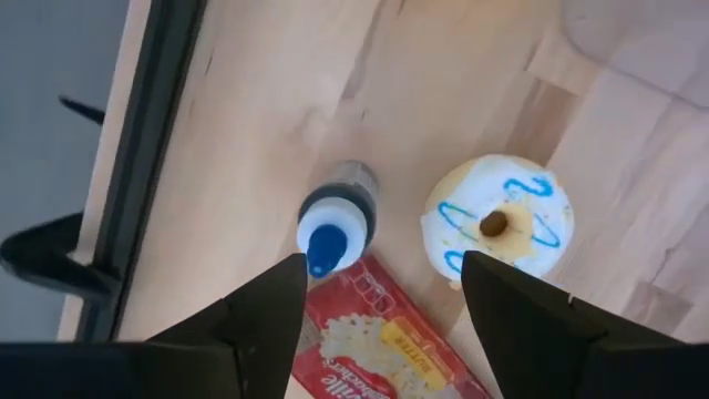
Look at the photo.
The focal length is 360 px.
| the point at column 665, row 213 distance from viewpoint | 22cm. |
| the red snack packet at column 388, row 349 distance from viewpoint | 24cm. |
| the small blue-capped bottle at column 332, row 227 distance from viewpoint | 14cm. |
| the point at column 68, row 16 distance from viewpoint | 22cm. |
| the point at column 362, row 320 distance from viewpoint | 24cm. |
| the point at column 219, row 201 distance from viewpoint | 24cm. |
